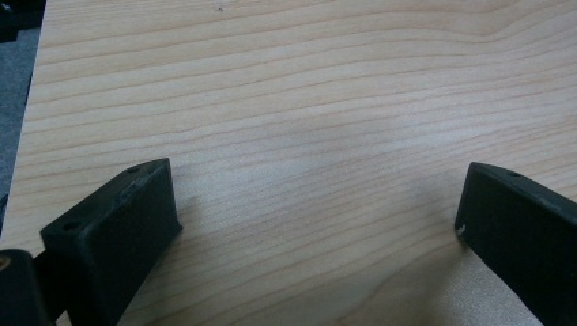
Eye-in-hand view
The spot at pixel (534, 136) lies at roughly 11.4 centimeters from the camera.
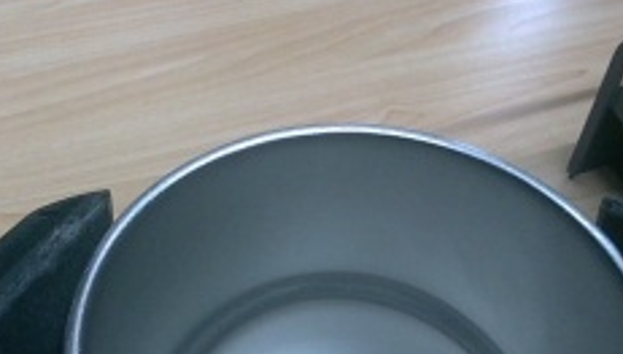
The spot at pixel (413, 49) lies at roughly 29.5 centimeters from the camera.
